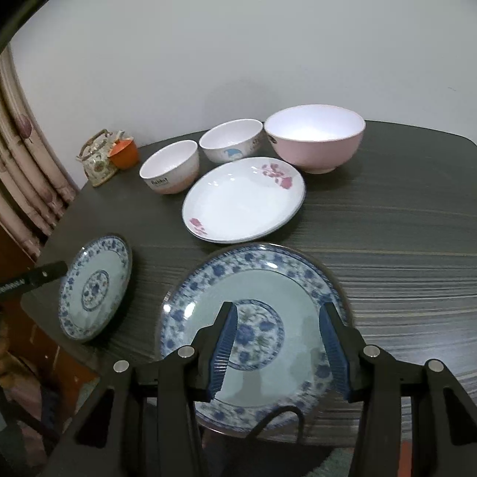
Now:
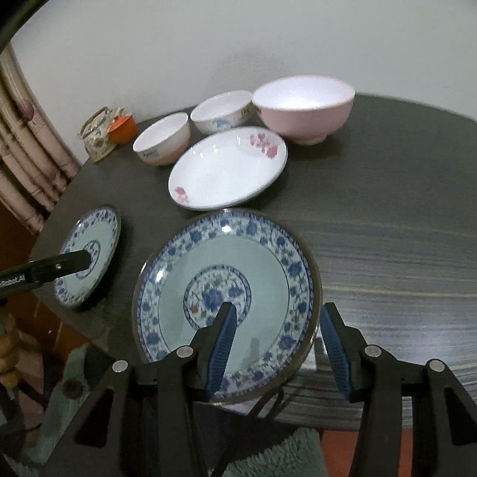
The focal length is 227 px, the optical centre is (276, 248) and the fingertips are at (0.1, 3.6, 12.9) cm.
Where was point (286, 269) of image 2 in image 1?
[316, 301]
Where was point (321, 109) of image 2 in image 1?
[333, 140]
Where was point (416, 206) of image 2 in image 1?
[426, 231]
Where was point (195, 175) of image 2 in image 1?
[210, 205]
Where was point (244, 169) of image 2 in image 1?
[259, 200]
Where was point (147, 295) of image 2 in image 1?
[171, 332]
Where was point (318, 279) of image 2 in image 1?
[349, 309]
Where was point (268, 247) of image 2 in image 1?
[296, 280]
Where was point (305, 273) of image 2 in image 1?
[336, 304]
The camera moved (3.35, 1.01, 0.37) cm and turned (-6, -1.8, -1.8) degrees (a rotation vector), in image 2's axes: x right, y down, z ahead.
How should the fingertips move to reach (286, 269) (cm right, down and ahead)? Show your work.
Match in image 1: (316, 301)
Lens distortion: small
Without the rotation = (316, 301) rotated by (6, 1.8, 1.8) degrees = (321, 278)
Shift in x = 321 - 286 = 35 px
Pixels from centre = 321 - 276 = 45 px
Depth = (focal length * move right - pixels from centre * move ahead) / shift = (227 * 3.35 - 45 * 0.37) / 35 = (760.45 - 16.65) / 35 = 743.8 / 35 = 21.3 cm
Right of the camera = (x - centre x) * depth / focal length = (286 - 276) * 21.3 / 227 = 0.9 cm
Down from the camera = (y - centre y) * depth / focal length = (269 - 248) * 21.3 / 227 = 2.0 cm
Offset = (right, down, depth) - fingertips = (0.9, 2.0, 21.3) - (0.1, 3.6, 12.9) = (0.8, -1.6, 8.4) cm
Between the fingers? no
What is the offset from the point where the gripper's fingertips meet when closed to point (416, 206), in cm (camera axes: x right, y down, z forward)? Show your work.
Match in image 1: (426, 231)
Lens distortion: too large to triangulate
Depth ~ 23.0 cm
Right of the camera ~ 16.7 cm
Down from the camera ~ -5.0 cm
Offset = (right, down, depth) - fingertips = (16.7, -5.0, 23.0) - (0.1, 3.6, 12.9) = (16.6, -8.6, 10.1) cm
Between the fingers? no
